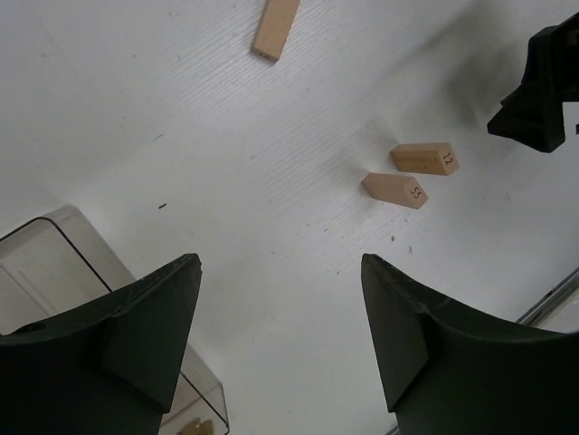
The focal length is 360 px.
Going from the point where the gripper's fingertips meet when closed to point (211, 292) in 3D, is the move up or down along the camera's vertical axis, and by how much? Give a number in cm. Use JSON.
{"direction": "down", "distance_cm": 5.0}

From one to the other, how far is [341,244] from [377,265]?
24.3cm

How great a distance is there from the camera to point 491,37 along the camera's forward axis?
36.9cm

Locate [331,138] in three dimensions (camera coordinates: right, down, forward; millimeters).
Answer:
(38, -81, 342)

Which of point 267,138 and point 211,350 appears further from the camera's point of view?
point 211,350

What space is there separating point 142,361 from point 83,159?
0.250 meters

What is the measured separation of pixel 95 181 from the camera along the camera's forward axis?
0.959 ft

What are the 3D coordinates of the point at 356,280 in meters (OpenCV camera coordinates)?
(0.069, 0.062, 0.378)

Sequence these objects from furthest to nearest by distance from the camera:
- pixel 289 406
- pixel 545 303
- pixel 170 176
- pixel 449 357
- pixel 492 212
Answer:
pixel 545 303
pixel 492 212
pixel 289 406
pixel 170 176
pixel 449 357

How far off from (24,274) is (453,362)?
1.109 ft

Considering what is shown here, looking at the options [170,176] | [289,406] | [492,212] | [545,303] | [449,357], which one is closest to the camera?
[449,357]

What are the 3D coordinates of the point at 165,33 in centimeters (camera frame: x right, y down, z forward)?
(-10.4, -15.4, 28.6)

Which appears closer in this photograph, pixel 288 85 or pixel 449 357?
pixel 449 357

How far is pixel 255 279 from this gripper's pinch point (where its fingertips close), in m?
0.204

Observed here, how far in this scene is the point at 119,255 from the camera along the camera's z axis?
308 mm

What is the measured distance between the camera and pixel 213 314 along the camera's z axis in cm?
34.2

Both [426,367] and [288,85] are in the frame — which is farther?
[288,85]

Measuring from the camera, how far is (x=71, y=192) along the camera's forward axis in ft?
0.948

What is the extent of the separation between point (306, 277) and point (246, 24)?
240mm

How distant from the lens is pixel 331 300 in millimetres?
374

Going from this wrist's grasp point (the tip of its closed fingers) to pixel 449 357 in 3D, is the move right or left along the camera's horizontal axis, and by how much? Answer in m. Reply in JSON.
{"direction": "right", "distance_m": 0.035}

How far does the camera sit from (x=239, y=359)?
1.173 ft

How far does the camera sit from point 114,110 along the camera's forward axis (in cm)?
28.6

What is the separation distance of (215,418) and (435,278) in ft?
0.903

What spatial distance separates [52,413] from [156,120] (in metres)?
0.273

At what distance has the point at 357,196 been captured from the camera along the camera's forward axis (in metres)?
0.361

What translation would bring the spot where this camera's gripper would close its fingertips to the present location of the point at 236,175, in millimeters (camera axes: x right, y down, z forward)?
(-45, -59, 174)
